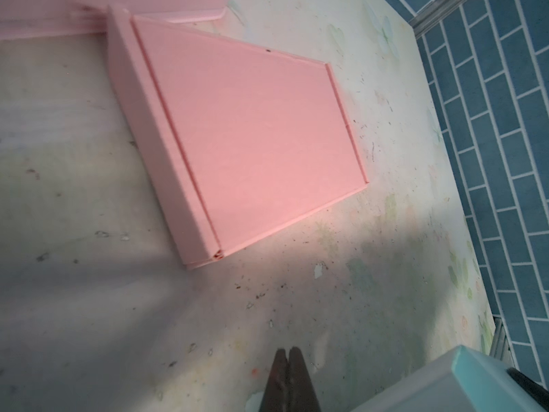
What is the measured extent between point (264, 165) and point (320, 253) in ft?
0.344

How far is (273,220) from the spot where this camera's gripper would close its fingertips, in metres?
0.061

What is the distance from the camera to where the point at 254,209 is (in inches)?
4.65

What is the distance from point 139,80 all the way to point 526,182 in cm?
73.7

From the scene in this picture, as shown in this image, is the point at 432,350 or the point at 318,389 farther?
the point at 432,350

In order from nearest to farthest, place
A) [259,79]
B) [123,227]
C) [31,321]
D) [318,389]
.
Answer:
[31,321] → [123,227] → [259,79] → [318,389]

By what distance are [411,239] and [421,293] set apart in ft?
0.234

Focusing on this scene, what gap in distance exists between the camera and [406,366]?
24.3 cm

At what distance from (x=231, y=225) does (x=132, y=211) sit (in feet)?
0.184

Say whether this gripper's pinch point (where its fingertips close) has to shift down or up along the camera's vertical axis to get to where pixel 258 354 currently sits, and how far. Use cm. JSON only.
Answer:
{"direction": "down", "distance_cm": 3.2}

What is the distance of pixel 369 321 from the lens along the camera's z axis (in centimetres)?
22.1

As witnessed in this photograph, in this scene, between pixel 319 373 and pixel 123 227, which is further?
pixel 319 373

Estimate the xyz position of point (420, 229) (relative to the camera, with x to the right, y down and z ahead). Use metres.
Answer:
(0.232, 0.035, 0.351)

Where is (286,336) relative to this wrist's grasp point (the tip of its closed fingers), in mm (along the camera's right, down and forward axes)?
(5, 30, 70)

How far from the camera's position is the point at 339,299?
202mm

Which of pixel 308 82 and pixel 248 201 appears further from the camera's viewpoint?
pixel 308 82

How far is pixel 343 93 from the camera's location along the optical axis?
0.293m

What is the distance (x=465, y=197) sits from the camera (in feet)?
1.913

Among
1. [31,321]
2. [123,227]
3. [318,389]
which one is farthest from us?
[318,389]

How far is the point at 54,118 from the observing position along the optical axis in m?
0.116

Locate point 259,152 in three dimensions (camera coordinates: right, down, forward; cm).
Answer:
(-0.8, -2.6, 13.0)

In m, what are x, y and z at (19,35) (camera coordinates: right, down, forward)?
(-0.110, -0.069, 0.114)

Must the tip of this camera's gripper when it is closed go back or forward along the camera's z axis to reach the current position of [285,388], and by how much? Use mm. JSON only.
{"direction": "back", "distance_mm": 22}

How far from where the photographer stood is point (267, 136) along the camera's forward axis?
0.136m

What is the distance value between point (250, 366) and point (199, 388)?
0.032 m

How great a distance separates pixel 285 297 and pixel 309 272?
0.031m

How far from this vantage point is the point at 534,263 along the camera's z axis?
493mm
